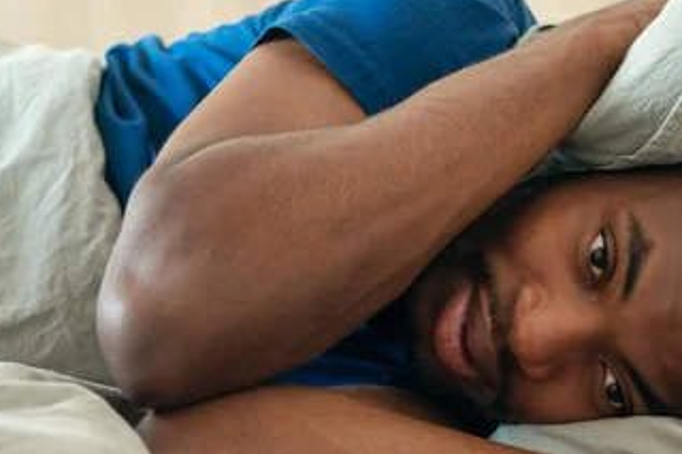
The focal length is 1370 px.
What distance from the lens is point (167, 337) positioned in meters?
0.84

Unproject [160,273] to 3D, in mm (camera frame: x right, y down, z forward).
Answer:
(-111, 29, 855)

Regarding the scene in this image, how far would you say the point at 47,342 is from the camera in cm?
106

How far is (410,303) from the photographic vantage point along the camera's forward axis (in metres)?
1.02

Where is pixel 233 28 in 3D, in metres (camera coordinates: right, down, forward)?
(-0.10, -0.18, 1.28)

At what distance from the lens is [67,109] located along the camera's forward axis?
1.17 meters

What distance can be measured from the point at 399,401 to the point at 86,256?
0.27 m

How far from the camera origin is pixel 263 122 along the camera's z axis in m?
0.97

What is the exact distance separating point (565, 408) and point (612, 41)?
28 cm

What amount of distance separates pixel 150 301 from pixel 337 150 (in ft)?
0.51

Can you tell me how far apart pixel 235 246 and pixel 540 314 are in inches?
8.6

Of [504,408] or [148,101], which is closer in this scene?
[504,408]

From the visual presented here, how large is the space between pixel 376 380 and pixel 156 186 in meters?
0.28

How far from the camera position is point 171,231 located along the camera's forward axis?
2.84 ft

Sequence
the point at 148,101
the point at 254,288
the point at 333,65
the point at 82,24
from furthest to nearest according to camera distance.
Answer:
the point at 82,24, the point at 148,101, the point at 333,65, the point at 254,288

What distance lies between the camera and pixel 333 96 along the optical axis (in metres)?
1.02

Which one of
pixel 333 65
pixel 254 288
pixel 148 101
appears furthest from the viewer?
pixel 148 101

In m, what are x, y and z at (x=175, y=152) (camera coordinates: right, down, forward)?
(-0.11, -0.05, 0.94)

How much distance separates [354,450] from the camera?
82cm

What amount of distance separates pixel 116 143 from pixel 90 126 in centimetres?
3

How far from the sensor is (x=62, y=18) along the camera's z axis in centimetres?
320

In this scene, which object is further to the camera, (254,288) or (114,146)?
(114,146)

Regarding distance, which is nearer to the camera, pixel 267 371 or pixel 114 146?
pixel 267 371
